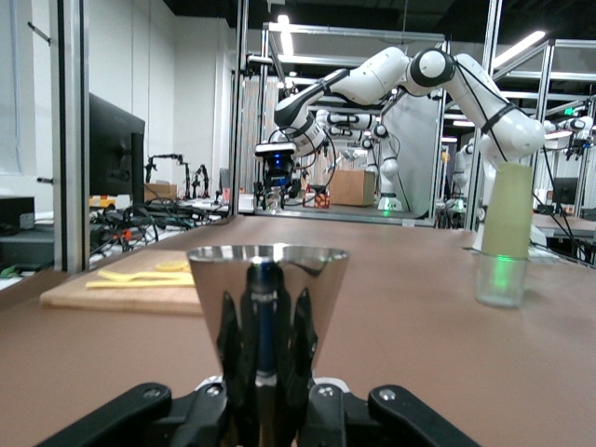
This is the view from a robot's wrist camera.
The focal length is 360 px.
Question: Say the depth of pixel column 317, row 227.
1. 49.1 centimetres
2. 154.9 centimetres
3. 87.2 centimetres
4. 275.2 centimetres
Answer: 2.

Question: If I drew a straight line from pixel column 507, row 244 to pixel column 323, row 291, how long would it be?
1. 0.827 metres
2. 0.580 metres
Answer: 2.

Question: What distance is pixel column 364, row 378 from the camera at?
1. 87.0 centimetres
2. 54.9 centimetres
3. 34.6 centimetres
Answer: 3.

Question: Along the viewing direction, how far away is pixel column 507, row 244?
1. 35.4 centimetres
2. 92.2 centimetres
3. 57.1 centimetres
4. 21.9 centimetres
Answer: 3.

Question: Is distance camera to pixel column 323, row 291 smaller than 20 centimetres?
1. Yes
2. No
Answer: 1.

